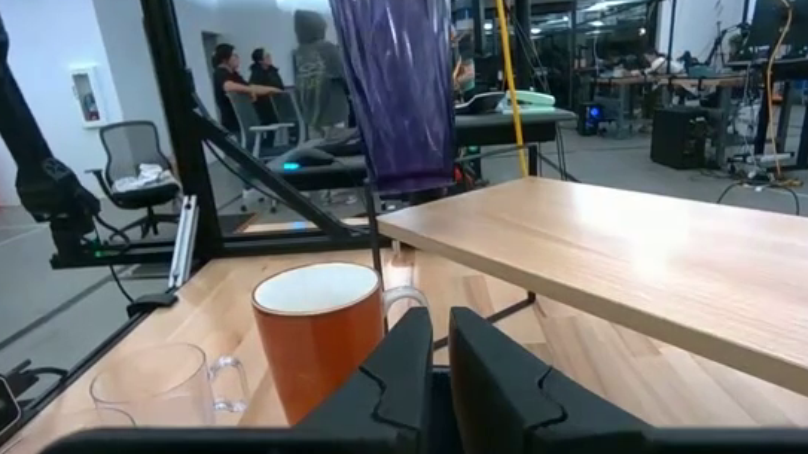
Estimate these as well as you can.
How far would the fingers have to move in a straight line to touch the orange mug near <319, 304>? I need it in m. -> Around 0.234 m.
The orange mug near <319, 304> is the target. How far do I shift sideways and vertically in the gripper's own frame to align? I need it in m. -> Left: 0.068 m, then down: 0.101 m.
